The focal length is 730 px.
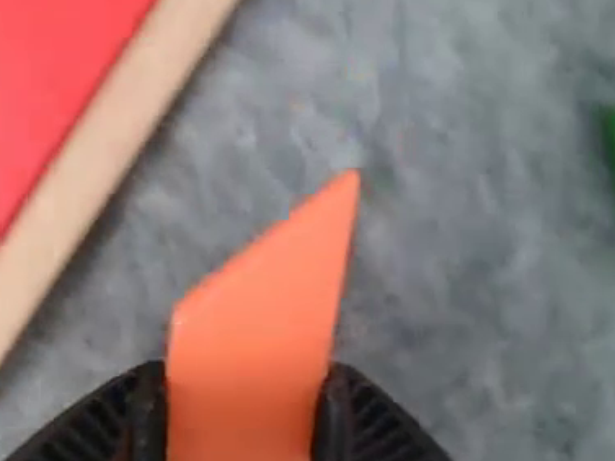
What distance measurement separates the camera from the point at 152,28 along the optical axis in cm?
11.9

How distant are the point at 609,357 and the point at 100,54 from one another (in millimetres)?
115

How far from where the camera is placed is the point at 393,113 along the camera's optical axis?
0.137 metres

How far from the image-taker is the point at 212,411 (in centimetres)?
12.4

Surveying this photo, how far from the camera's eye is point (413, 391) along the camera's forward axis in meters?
0.144

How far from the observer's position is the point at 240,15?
12.8 centimetres

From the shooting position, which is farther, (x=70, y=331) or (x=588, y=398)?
(x=588, y=398)

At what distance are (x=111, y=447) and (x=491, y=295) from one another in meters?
0.080

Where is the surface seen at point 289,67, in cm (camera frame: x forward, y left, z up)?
(13.1, 0.3, 2.8)

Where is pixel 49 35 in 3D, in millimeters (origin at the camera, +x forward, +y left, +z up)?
(113, 40, 30)

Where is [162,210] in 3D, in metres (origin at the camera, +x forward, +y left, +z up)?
(0.128, 0.025, 0.003)

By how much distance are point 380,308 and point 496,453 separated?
1.58 inches

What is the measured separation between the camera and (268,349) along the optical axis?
12.5 cm

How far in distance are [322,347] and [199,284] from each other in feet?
0.079

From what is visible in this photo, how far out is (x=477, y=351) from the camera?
14.6cm

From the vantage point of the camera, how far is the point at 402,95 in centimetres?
13.7

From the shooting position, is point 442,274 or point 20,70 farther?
point 442,274

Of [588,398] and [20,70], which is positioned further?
[588,398]

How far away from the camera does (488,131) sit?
0.142 metres

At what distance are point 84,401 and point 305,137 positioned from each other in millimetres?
59

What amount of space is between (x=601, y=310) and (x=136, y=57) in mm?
103
